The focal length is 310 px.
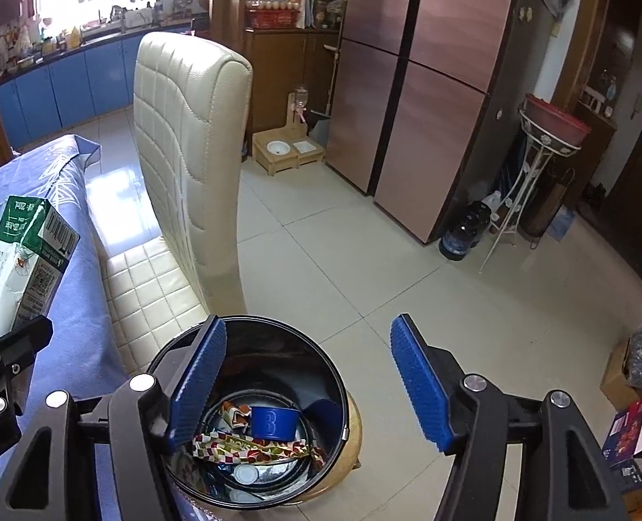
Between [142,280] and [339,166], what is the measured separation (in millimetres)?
1370

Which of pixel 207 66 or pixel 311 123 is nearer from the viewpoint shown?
pixel 207 66

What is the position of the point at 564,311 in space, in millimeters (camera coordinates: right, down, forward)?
(1329, 295, 1318)

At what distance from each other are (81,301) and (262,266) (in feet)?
3.365

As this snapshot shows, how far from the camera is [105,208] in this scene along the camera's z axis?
1459 millimetres

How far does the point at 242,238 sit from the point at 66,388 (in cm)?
120.9

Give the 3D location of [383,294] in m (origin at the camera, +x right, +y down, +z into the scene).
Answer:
(0.257, 0.141, 1.274)

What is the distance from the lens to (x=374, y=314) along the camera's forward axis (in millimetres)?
1201

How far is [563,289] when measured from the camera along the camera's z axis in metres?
1.428

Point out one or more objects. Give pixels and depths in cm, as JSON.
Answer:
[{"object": "small white cup", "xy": [248, 475], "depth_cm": 39.9}, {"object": "tall fridge", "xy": [436, 71], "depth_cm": 100.8}, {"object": "blue cup", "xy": [272, 423], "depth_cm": 43.6}, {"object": "cream padded chair", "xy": [186, 163], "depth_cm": 29.5}, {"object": "black trash bin", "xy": [304, 367], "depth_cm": 38.0}]

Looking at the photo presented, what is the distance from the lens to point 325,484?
0.437m

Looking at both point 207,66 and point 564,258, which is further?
point 564,258

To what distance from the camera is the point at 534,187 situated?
1446 millimetres

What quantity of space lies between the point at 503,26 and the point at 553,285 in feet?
4.543

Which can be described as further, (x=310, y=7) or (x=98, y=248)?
(x=310, y=7)

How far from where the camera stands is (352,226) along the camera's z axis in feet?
4.995

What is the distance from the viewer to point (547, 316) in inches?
50.54

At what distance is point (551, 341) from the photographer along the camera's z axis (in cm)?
118.2
